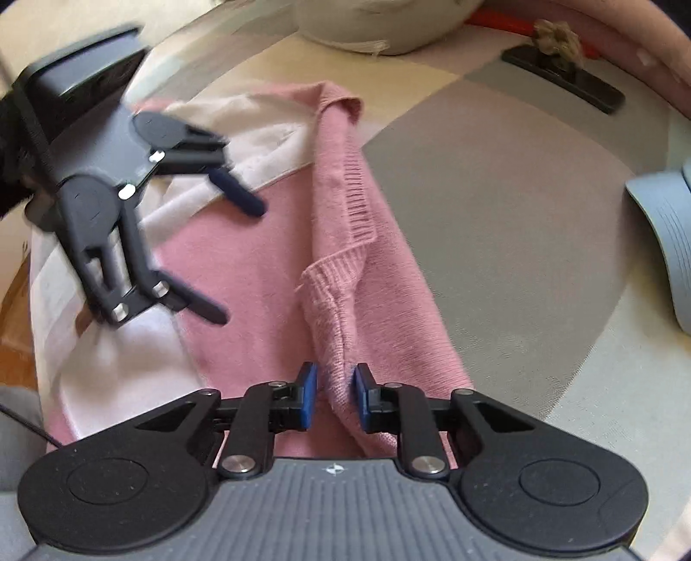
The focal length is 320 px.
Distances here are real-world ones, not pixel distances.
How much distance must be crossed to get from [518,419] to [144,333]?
0.278 m

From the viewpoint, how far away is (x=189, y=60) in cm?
50.8

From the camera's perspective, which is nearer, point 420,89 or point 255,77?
point 420,89

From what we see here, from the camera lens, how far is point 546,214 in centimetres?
19.9

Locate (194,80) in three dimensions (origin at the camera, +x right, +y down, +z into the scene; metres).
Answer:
(-0.252, -0.387, 0.441)

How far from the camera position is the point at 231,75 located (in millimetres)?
403

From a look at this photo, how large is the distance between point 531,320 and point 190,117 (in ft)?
1.576

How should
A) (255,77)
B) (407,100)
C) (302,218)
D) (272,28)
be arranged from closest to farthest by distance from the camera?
(302,218) < (407,100) < (255,77) < (272,28)

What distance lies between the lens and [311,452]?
17.8cm

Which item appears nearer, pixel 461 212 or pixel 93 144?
pixel 93 144

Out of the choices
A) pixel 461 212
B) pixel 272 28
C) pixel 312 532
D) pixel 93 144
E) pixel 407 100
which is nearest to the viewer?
pixel 312 532

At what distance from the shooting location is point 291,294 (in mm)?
223

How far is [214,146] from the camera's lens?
22.4cm

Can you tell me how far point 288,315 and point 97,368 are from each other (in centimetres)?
21.9

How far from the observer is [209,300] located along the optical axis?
18.7cm

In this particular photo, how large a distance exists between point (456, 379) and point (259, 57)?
21.01 inches

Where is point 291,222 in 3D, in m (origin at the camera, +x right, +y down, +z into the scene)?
(-0.034, -0.058, 0.247)

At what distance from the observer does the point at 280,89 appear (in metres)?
0.336

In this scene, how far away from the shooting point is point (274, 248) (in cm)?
24.1

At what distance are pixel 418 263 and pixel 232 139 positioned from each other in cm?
26.5

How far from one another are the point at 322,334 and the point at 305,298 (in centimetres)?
2.6

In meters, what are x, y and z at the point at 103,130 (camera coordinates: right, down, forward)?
(-0.151, -0.108, 0.147)

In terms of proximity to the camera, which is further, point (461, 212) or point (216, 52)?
point (216, 52)
